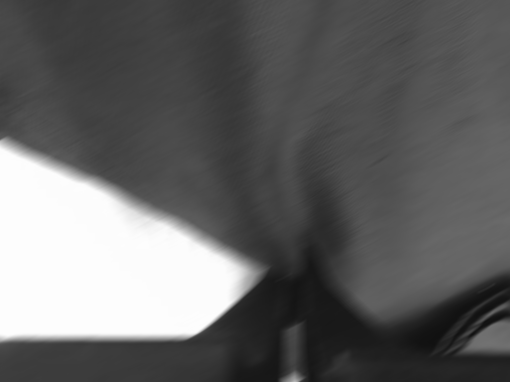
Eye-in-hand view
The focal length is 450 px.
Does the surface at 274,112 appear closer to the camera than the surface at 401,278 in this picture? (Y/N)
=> Y.
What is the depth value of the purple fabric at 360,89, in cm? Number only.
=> 11.1
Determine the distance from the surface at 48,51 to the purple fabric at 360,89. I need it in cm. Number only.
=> 7.1
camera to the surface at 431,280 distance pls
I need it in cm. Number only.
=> 16.6
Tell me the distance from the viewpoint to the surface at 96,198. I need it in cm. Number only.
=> 12.4
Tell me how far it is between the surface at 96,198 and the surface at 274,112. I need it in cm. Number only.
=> 5.4
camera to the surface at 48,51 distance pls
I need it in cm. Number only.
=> 9.7
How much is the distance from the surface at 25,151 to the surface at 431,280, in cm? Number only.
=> 14.1
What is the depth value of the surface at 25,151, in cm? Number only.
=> 10.9
